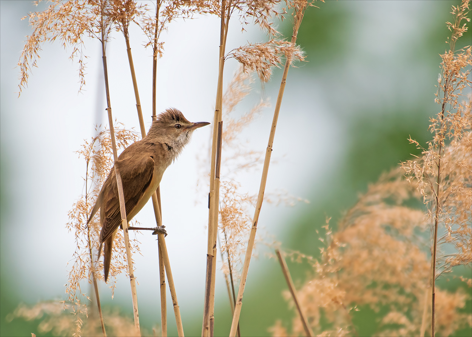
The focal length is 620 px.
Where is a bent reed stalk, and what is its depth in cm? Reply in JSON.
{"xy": [264, 176], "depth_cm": 61.0}
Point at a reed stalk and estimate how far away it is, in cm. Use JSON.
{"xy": [95, 278], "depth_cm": 61.0}
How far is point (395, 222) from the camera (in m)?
0.775
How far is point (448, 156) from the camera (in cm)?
64.9
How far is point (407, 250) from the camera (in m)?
0.761
